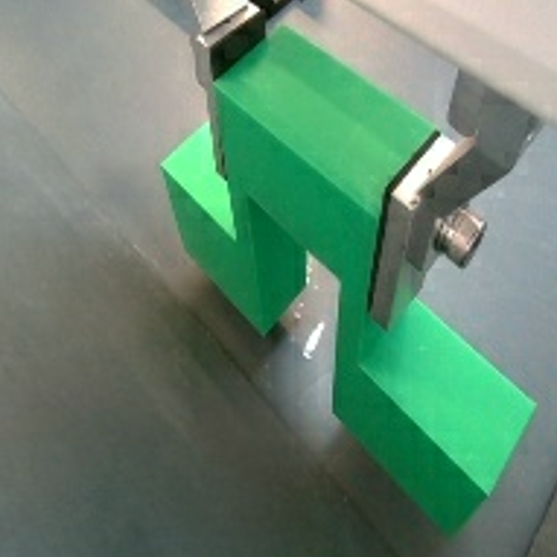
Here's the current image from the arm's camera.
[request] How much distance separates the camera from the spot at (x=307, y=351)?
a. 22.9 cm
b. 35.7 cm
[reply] a
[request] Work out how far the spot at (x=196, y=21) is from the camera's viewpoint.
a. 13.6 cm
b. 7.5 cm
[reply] a
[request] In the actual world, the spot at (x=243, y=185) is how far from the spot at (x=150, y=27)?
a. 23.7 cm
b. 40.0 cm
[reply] a
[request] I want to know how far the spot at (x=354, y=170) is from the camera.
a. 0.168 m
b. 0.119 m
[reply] b
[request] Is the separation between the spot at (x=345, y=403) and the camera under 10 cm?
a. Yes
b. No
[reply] b
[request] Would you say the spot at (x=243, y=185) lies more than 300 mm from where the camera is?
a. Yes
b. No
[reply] b
